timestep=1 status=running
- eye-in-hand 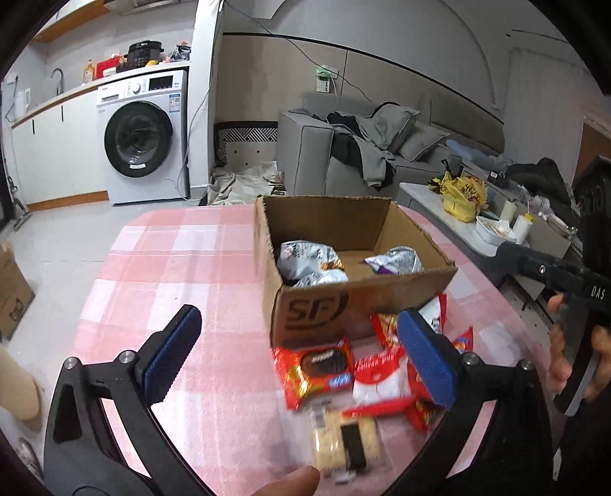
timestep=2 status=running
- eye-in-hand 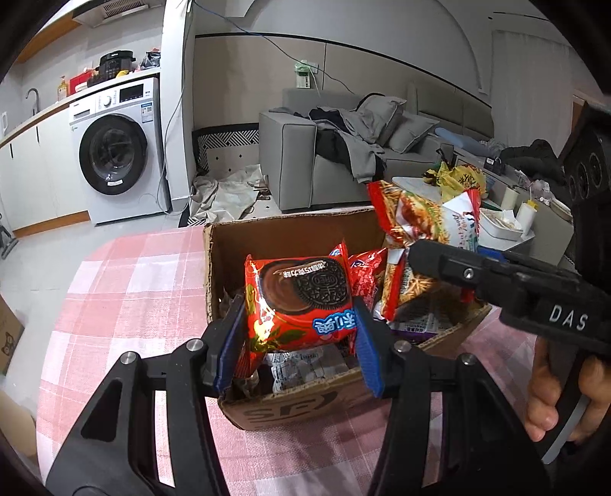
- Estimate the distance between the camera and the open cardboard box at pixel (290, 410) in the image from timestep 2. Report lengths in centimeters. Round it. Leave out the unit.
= 15
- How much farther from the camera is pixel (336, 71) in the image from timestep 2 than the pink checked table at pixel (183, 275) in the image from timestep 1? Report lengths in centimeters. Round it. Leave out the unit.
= 195
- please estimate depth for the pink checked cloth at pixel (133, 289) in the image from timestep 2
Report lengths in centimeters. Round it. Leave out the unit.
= 34
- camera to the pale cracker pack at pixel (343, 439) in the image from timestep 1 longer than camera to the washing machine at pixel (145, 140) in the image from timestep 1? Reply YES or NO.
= NO.
